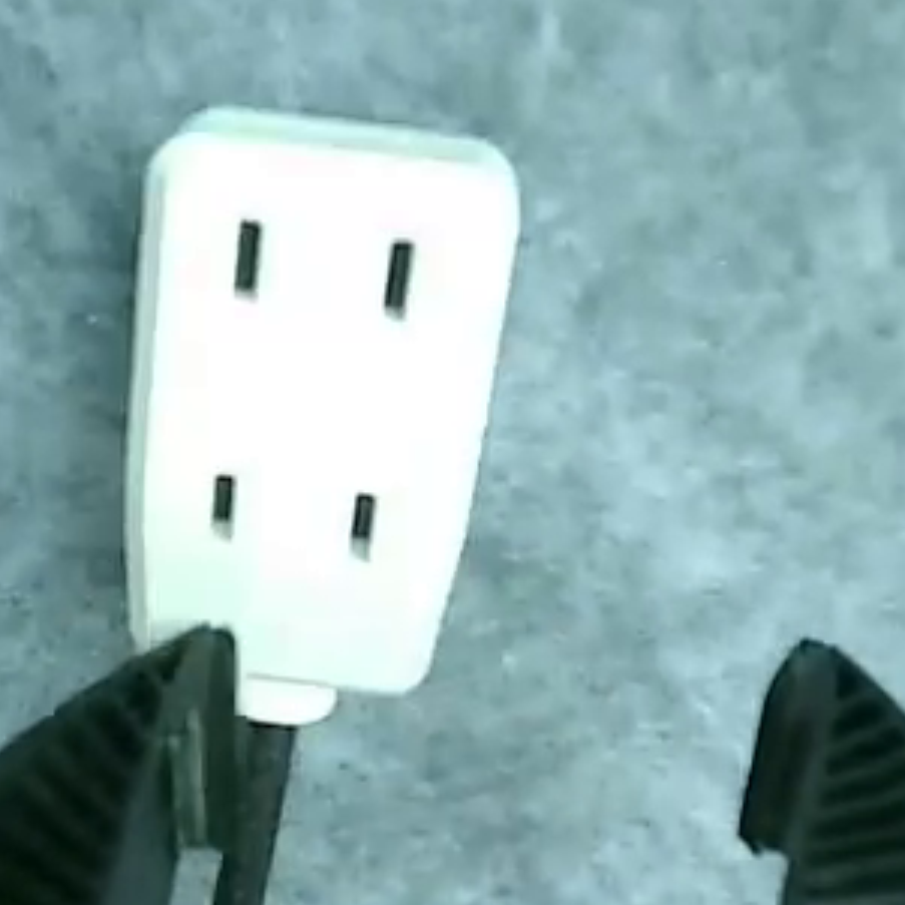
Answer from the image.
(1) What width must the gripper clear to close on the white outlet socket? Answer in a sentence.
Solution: That'd be about 3.0 cm.
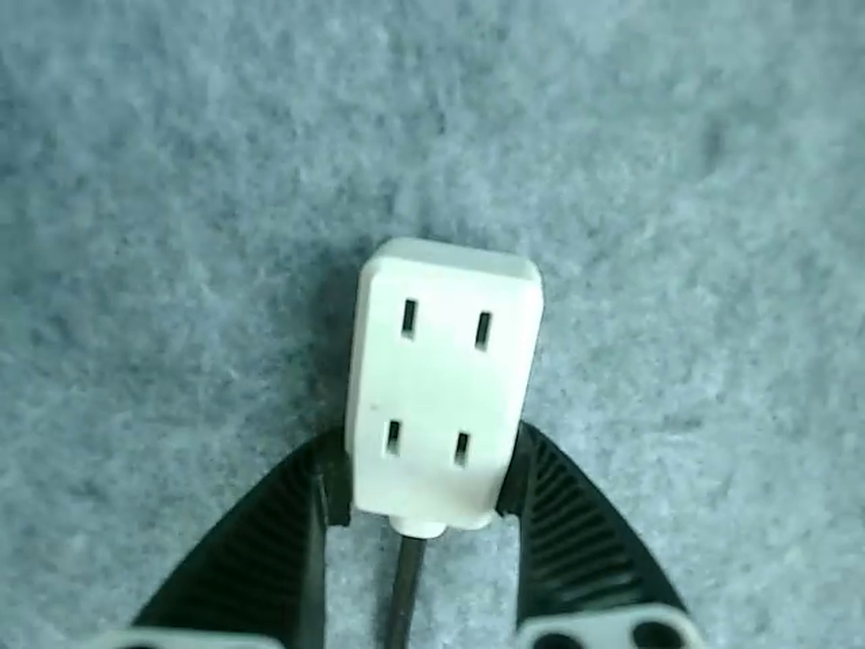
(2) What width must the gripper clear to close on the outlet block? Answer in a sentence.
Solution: That'd be about 2.9 cm.
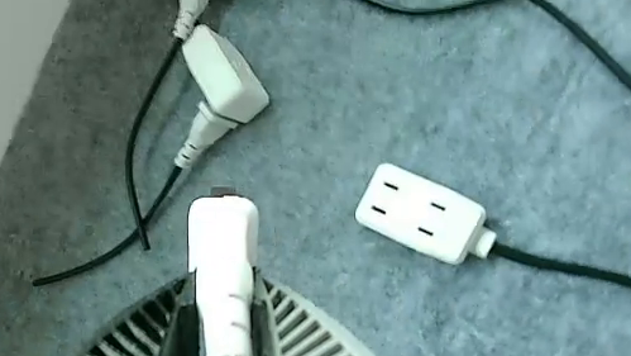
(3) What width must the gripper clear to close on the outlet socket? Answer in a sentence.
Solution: That'd be about 3.0 cm.
